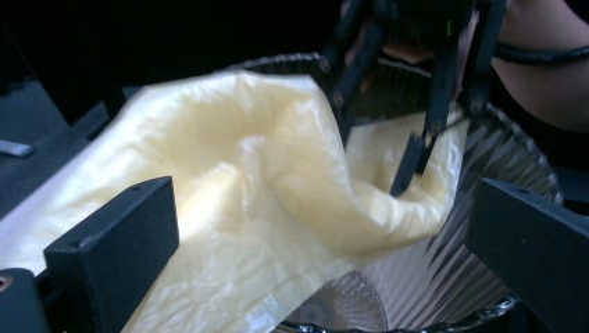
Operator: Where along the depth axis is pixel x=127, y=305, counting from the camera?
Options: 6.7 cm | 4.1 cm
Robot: 6.7 cm
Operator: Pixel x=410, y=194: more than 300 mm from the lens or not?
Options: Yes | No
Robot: No
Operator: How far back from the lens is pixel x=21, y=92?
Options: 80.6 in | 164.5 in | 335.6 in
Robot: 80.6 in
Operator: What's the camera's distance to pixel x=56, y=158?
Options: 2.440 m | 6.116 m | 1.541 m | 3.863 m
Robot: 1.541 m
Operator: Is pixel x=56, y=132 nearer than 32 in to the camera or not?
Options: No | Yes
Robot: No
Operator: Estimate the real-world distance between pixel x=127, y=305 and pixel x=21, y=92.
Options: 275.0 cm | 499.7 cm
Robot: 275.0 cm
